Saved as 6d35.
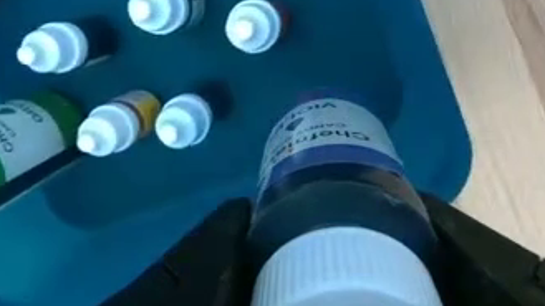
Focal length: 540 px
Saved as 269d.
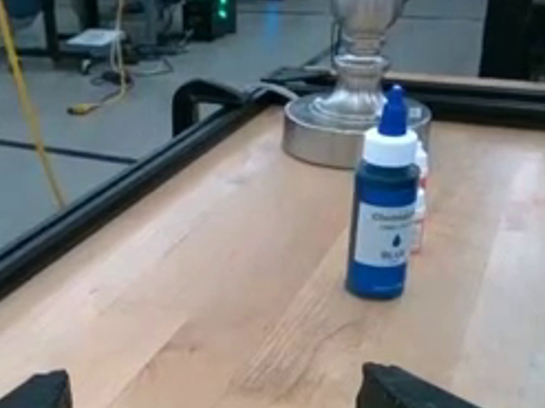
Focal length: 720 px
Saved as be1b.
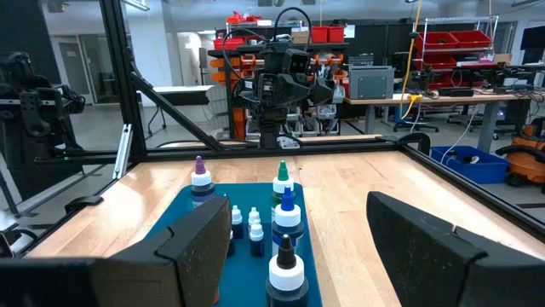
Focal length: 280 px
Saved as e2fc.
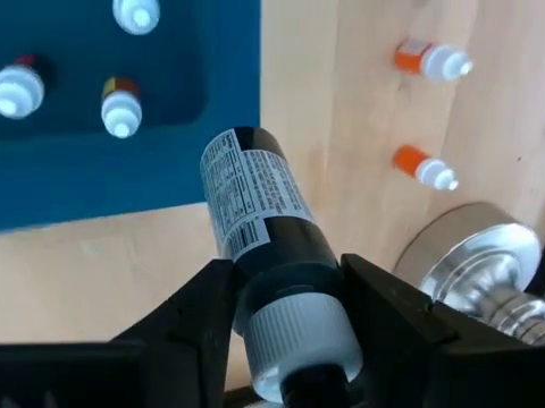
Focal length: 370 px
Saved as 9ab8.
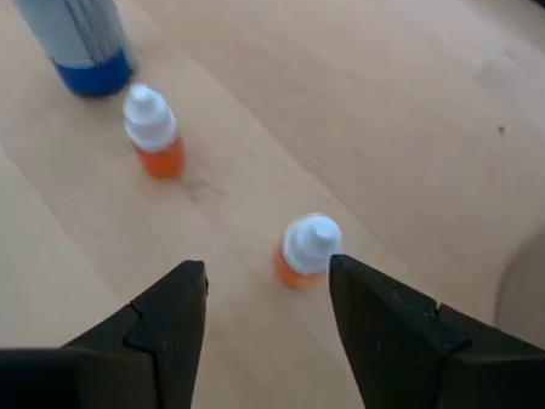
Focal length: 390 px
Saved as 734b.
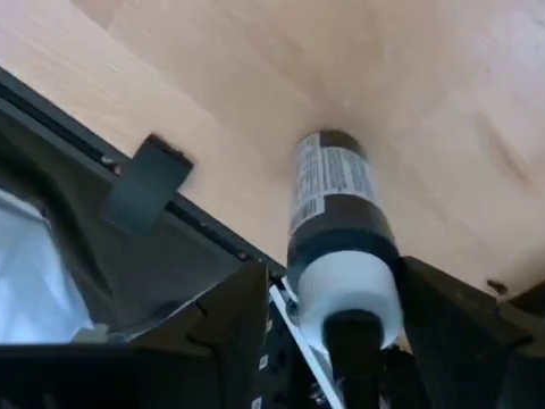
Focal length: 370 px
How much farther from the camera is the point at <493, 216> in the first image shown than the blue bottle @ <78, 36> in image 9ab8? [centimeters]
7.5 cm.
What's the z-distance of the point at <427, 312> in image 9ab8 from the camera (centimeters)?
7.4 cm.
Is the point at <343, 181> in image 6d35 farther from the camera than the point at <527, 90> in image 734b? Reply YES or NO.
NO.
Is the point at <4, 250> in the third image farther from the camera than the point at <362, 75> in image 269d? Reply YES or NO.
NO.
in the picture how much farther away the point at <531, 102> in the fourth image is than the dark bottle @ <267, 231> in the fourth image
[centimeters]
19.0 cm.
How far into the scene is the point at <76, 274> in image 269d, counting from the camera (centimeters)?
43.1 cm.
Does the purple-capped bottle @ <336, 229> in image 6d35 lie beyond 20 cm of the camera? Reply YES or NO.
NO.
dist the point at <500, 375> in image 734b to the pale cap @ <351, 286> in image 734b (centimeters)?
3.4 cm.
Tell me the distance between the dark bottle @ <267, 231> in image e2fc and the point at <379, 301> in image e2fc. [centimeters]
3.5 cm.
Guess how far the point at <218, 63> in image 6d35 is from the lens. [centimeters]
21.6 cm.
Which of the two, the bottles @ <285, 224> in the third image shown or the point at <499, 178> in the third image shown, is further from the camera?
The point at <499, 178> in the third image shown.
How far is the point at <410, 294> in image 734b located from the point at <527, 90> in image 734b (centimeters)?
11.5 cm.
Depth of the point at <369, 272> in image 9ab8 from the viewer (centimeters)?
9.4 cm.
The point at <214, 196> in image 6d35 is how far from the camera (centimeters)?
23.3 cm.
